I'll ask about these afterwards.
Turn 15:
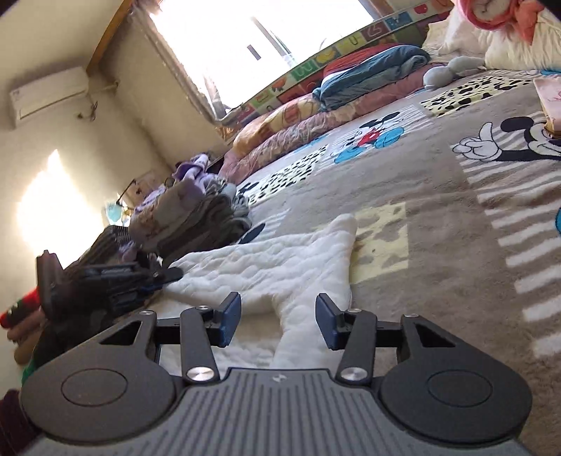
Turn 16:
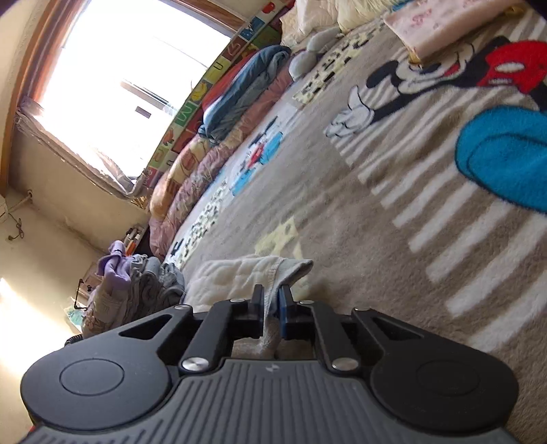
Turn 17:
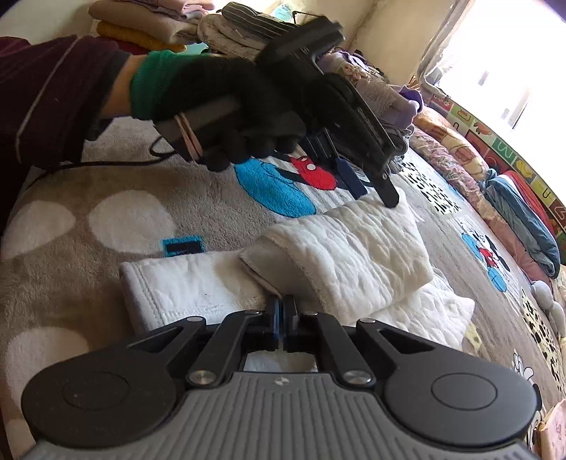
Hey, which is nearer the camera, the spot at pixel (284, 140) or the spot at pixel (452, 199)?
spot at pixel (284, 140)
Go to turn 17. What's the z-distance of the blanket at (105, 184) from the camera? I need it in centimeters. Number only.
19.6
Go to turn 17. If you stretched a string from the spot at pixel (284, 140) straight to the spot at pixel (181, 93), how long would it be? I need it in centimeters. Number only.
9.0
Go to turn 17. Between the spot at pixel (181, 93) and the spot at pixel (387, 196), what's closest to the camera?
spot at pixel (181, 93)
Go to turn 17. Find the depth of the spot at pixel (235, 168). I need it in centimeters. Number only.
28.9
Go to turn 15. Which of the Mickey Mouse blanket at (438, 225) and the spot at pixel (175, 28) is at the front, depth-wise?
Mickey Mouse blanket at (438, 225)
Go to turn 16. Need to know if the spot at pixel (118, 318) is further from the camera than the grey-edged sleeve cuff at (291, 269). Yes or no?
yes
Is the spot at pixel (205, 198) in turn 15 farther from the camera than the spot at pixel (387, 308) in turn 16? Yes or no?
yes
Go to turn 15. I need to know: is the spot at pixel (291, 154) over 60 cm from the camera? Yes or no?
yes
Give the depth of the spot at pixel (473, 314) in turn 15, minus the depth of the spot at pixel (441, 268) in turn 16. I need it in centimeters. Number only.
2.2
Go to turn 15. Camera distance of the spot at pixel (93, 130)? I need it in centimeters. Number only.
173.6
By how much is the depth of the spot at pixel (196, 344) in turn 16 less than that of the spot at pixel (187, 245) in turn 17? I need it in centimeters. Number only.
12.8
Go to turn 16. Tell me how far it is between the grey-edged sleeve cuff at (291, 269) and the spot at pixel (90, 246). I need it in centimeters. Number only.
254.1
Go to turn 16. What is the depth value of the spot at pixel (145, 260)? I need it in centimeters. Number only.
54.9
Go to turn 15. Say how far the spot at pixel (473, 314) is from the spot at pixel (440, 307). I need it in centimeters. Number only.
2.5
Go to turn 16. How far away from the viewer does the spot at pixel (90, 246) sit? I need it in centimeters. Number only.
199.8
